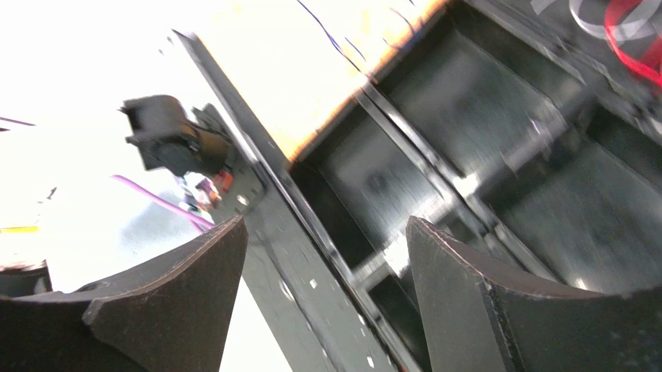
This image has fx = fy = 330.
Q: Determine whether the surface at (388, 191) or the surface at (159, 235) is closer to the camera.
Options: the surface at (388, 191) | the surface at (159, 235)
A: the surface at (388, 191)
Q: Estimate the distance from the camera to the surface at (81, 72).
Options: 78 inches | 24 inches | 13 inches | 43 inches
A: 24 inches
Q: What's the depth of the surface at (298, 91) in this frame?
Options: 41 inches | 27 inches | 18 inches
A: 18 inches
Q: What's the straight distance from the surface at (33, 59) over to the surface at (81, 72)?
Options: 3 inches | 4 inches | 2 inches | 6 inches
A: 3 inches
